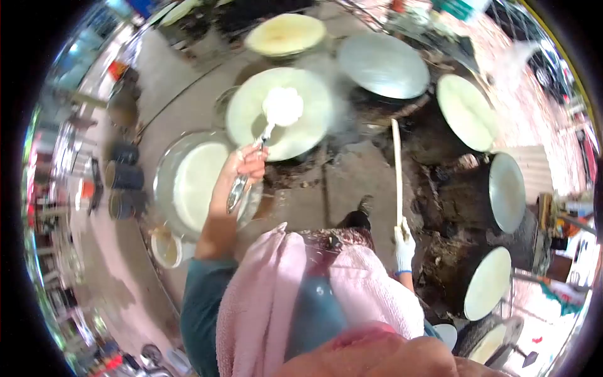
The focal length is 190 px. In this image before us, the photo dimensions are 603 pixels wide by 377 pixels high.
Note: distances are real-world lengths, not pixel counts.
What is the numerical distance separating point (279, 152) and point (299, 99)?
210 mm

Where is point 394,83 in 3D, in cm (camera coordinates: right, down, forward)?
(31.2, -46.5, 62.0)

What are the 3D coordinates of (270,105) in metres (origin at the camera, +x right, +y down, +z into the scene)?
(-0.110, -0.230, 0.419)

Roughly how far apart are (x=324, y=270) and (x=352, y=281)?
0.064 metres

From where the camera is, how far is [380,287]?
0.666ft

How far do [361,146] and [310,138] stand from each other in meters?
0.845

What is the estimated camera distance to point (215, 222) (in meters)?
0.329

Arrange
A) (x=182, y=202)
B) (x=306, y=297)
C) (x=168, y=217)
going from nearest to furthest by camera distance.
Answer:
(x=306, y=297)
(x=168, y=217)
(x=182, y=202)

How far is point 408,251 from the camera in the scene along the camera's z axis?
0.513 m

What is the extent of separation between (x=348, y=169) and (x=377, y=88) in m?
0.783

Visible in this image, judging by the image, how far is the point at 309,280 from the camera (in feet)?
0.848

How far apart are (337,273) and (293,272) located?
2.35 inches

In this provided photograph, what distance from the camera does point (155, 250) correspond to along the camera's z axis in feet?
2.782

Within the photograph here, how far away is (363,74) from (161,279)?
7.870 ft

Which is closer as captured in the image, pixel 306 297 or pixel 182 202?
pixel 306 297

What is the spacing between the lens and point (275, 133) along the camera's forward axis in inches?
23.11

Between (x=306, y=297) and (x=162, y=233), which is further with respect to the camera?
(x=162, y=233)

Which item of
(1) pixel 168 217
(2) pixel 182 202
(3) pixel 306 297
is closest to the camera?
(3) pixel 306 297

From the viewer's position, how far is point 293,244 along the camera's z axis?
0.279m

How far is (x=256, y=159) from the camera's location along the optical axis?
34.0 centimetres

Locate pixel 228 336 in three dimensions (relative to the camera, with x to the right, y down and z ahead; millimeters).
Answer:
(-89, 138, 146)

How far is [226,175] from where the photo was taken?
12.85 inches
